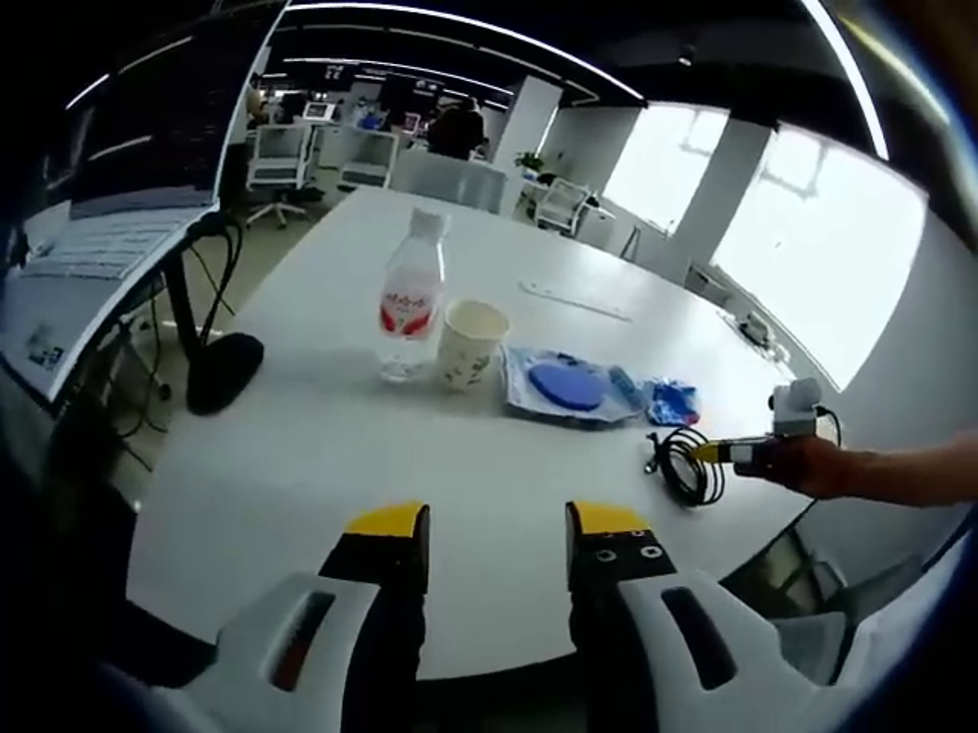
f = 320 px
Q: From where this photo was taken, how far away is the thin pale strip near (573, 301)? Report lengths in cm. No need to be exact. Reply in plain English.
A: The thin pale strip near (573, 301) is at a depth of 66 cm.
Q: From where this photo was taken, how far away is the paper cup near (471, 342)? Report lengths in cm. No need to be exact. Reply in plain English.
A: The paper cup near (471, 342) is at a depth of 29 cm.
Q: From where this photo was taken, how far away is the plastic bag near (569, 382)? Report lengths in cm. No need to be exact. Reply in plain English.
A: The plastic bag near (569, 382) is at a depth of 40 cm.
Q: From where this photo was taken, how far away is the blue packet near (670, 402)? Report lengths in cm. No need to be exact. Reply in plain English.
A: The blue packet near (670, 402) is at a depth of 47 cm.
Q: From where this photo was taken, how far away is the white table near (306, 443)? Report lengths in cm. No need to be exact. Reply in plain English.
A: The white table near (306, 443) is at a depth of 23 cm.
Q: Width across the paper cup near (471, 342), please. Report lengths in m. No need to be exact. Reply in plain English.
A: The real width of the paper cup near (471, 342) is roughly 0.06 m.
